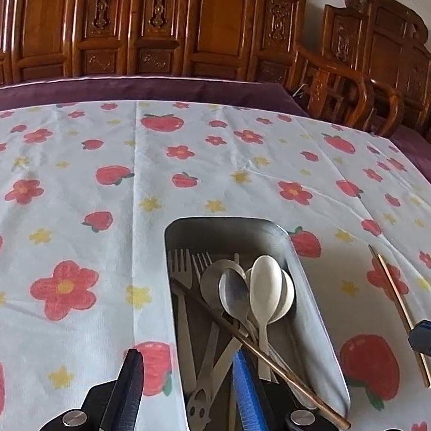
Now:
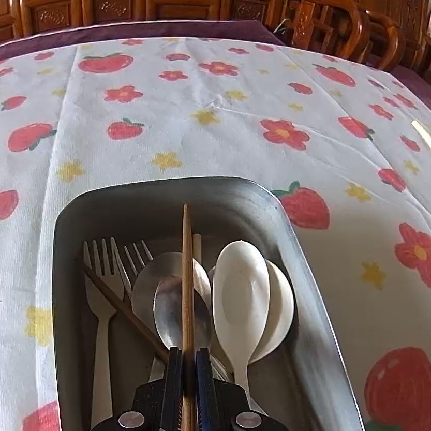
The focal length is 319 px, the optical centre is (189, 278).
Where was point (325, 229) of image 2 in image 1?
[318, 257]
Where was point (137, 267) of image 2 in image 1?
[203, 267]
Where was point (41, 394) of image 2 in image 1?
[137, 337]
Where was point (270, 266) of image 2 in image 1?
[282, 271]
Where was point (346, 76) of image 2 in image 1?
[348, 144]
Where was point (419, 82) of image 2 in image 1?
[420, 142]
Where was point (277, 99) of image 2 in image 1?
[291, 165]
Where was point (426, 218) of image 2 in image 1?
[395, 255]
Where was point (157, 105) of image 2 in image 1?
[205, 164]
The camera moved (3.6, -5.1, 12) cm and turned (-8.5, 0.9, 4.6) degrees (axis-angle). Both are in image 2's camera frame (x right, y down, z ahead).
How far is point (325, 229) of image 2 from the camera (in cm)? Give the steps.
Match in image 1: (318, 257)
Lens distortion: too large to triangulate
Depth by eye ≈ 23.6 cm
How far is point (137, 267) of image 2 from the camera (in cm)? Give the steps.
Match in image 1: (203, 267)
Lens distortion: small
With the camera's turn undone = (203, 267) rotated by (8.5, -0.9, -4.6) degrees = (195, 218)
Shift in x = 195 − 137 = 58 px
Pixels from centre = 195 − 189 = 6 px
Depth = (focal length × move right − pixels from centre × move ahead) / shift = (319 × 3.6 − 6 × 12) / 58 = (1148.4 − 72) / 58 = 1076.4 / 58 = 18.6 cm
